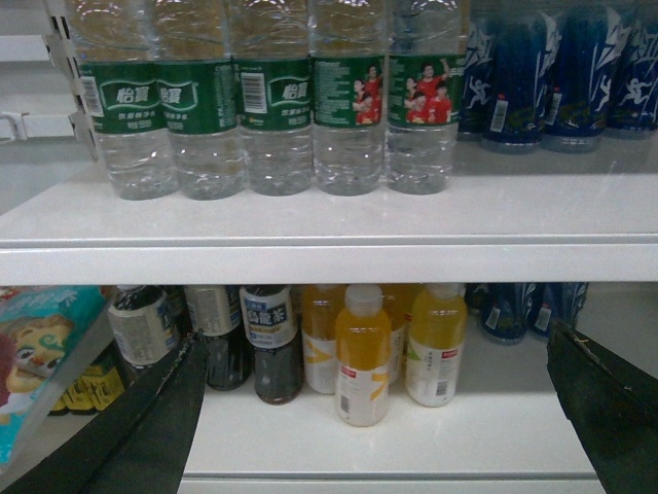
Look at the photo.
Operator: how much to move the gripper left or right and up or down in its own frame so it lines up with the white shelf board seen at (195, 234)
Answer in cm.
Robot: 11.7 cm left and 7.7 cm down
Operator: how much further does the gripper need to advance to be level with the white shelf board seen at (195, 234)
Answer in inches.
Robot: 8.3 in
